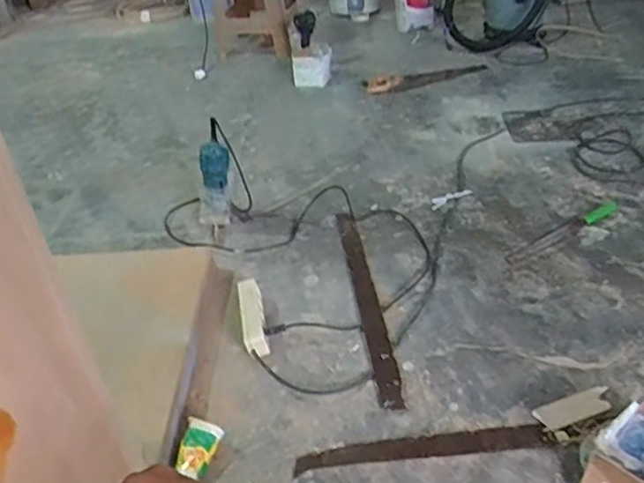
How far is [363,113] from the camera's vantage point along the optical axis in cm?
224.2

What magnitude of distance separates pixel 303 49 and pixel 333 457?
1.948 meters

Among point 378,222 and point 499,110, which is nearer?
point 378,222

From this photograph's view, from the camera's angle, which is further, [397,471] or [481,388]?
[481,388]

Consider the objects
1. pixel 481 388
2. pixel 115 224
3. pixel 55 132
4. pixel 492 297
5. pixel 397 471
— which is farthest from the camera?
pixel 55 132

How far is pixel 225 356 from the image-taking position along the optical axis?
1.264 metres

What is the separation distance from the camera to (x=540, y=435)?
106.9 centimetres

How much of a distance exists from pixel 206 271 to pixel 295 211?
1.233 feet

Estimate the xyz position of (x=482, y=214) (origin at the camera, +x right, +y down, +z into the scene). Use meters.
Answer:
(0.418, -0.070, 1.608)

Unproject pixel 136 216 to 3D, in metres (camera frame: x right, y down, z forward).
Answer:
(-0.550, -0.074, 1.825)

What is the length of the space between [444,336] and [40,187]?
1.382 meters

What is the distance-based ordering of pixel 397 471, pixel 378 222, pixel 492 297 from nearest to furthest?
pixel 397 471 → pixel 492 297 → pixel 378 222

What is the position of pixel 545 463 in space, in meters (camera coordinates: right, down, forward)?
(0.372, 0.369, 1.024)

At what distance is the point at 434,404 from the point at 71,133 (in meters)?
1.735

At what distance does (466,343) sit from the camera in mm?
1241

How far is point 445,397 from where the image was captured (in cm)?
114.6

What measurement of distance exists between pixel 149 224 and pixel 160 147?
1.619ft

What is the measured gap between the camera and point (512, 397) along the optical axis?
3.805 feet

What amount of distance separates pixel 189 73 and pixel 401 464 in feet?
6.612

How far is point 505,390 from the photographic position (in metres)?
1.173

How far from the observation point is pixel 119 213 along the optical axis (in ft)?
6.040

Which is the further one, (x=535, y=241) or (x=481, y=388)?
(x=535, y=241)

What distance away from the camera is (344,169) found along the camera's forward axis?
6.253ft
